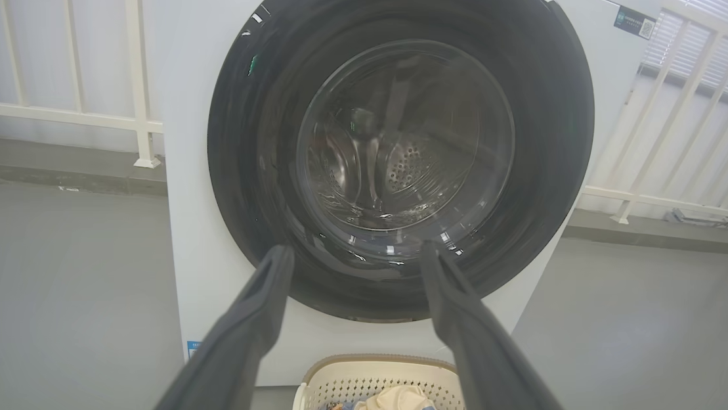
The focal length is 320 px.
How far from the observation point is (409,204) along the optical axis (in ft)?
1.708

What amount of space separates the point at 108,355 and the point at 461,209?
2.346 ft

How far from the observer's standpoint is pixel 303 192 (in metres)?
0.444

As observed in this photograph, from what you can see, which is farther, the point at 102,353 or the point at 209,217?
the point at 102,353

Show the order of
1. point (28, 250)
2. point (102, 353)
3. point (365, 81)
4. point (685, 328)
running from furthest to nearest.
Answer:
point (685, 328)
point (28, 250)
point (102, 353)
point (365, 81)

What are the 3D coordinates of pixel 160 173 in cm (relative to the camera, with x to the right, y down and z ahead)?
(-76.4, -11.7, 121.2)

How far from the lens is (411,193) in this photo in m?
0.513

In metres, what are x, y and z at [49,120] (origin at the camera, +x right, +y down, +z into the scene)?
(-1.156, -0.313, 1.156)

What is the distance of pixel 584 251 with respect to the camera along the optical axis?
143.8 centimetres

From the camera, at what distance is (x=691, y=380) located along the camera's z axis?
0.801 meters

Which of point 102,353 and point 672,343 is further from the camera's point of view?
point 672,343

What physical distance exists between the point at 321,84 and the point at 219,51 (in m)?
0.113

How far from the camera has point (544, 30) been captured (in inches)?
13.82

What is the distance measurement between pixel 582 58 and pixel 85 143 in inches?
64.84

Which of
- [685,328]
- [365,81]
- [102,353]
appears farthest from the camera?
[685,328]

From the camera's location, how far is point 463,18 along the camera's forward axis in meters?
0.348

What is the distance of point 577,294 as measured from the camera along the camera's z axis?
3.641 ft

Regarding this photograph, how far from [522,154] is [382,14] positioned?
0.840ft

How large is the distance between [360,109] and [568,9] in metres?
0.279

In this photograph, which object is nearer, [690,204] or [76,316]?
[76,316]

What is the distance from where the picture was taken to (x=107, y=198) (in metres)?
1.152

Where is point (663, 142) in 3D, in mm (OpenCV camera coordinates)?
(1468, -307, 1524)
